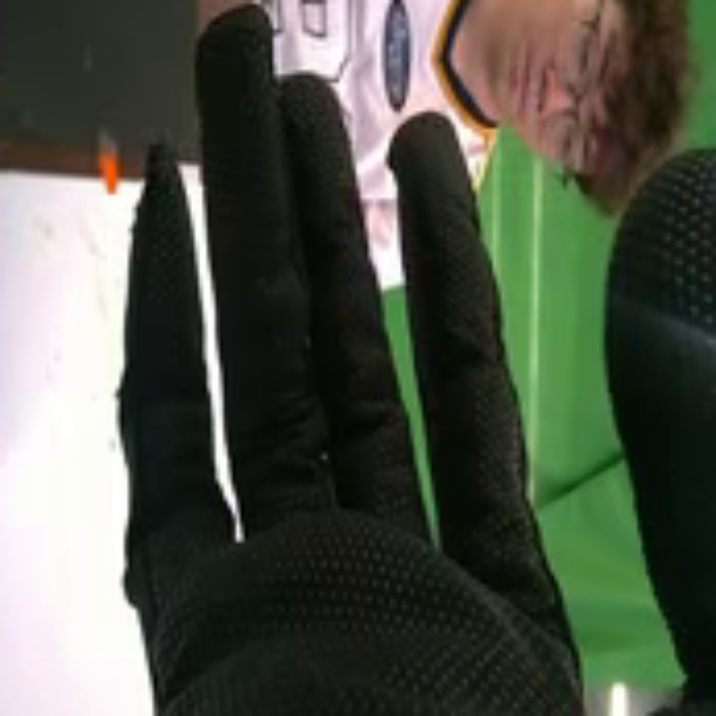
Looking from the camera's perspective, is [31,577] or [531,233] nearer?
[31,577]

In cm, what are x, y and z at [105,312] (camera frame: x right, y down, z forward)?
(-13.4, -1.4, 24.3)

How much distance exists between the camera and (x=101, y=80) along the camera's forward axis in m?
0.239

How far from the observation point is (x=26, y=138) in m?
0.191

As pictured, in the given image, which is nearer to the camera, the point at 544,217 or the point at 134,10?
the point at 134,10

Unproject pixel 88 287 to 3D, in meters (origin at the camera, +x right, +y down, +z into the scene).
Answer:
(-0.136, -0.020, 0.230)

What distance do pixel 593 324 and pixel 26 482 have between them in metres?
1.322

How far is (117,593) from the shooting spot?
0.834 ft

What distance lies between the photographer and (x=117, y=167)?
253 millimetres

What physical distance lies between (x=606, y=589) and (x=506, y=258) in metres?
0.582

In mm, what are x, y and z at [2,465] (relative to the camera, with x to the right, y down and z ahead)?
(-141, 24, 180)

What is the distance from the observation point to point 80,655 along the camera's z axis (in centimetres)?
22.5

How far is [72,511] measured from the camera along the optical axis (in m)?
0.219

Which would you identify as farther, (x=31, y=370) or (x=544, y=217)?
(x=544, y=217)

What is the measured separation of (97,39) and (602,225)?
128.1 cm

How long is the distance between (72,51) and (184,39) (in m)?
0.123

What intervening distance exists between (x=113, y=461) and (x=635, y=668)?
4.842 ft

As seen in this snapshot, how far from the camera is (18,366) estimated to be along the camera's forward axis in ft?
0.616

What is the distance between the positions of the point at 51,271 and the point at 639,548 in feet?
4.741

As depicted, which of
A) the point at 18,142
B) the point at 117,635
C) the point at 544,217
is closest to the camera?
the point at 18,142

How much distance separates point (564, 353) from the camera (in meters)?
1.275

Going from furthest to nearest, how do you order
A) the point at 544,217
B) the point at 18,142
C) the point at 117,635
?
the point at 544,217
the point at 117,635
the point at 18,142

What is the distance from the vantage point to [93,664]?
0.234 m
